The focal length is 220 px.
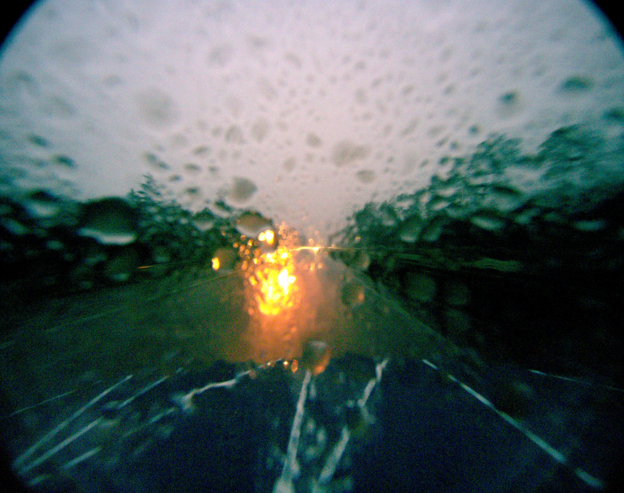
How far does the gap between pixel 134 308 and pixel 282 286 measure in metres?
4.94

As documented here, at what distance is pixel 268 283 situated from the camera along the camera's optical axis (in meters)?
10.2

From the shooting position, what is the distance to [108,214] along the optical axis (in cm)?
2221

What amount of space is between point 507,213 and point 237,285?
159 ft

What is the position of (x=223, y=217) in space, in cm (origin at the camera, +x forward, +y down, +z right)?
(5313, -757, -2181)

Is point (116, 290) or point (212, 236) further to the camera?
point (212, 236)

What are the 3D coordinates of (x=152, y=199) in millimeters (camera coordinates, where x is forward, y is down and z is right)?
(67161, -15206, -49320)

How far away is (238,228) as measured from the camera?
5316cm

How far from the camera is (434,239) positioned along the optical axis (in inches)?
2180

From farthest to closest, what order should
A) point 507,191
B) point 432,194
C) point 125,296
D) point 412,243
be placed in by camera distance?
point 412,243, point 432,194, point 507,191, point 125,296

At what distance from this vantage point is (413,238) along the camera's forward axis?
63.9m

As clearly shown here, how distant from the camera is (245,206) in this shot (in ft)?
180

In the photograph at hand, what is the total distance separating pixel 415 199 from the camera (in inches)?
2598

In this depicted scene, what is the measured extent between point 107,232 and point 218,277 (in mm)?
17910

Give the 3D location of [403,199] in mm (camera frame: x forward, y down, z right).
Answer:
(78841, -17638, 32555)

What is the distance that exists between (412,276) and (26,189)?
4819cm

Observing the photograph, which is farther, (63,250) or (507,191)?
(507,191)

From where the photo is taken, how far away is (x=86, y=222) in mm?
21462

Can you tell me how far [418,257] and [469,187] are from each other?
40.0 metres

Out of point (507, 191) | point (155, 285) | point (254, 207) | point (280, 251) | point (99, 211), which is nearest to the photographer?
point (155, 285)

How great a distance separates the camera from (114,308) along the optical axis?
667cm

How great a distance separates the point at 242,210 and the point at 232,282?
149 feet

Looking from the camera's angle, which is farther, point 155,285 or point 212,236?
point 212,236
